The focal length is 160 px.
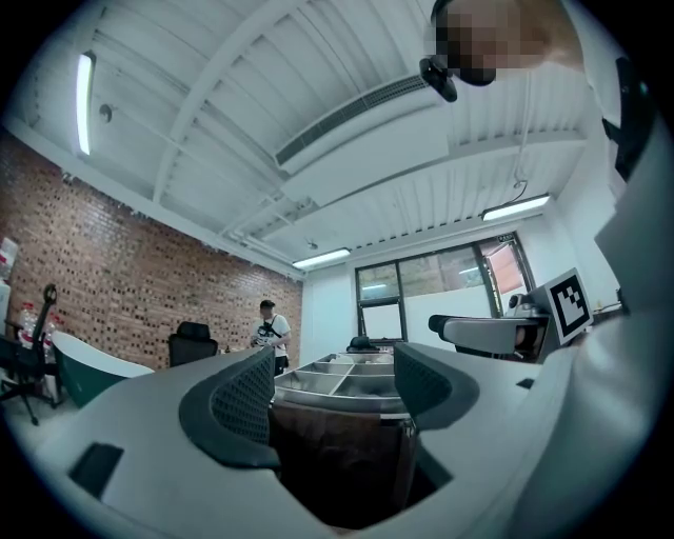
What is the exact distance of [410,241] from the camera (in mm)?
2876

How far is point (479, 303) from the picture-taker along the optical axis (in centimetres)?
231.7

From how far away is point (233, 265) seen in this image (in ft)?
8.47

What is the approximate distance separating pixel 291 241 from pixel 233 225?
3.803ft

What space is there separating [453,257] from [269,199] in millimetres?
3380

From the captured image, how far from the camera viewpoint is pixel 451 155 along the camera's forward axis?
1.27 meters

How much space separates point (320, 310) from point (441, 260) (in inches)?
113.31

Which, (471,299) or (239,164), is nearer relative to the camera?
(239,164)

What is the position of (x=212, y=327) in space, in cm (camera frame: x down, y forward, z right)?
(95.1, 203.1, -193.9)

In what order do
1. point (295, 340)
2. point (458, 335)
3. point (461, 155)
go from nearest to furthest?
point (458, 335), point (461, 155), point (295, 340)

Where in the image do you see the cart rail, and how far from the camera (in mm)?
[344,404], 323 mm

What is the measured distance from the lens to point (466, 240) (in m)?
2.58

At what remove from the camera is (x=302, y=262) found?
3.00 m

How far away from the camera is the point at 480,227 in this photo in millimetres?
2282

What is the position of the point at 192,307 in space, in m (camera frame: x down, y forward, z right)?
(0.603, 1.841, -2.129)

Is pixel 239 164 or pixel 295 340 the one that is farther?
pixel 295 340

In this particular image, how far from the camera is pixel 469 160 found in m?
1.21

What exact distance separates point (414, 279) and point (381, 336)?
1.35 metres
